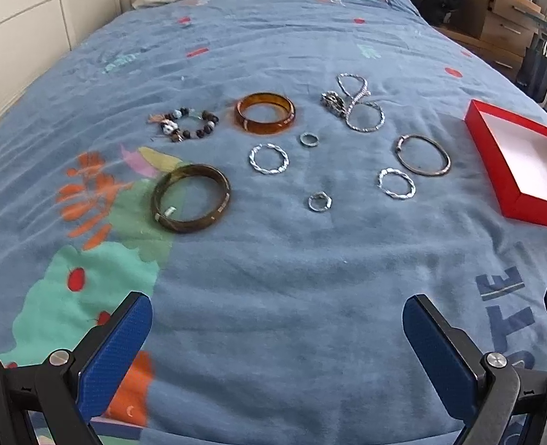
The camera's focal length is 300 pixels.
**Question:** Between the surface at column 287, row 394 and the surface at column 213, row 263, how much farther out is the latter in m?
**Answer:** 0.06 m

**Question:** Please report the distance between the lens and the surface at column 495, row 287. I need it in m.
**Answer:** 0.20 m

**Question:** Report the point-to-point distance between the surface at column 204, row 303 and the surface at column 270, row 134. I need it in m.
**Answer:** 0.21 m

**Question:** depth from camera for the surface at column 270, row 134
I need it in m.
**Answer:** 0.33 m

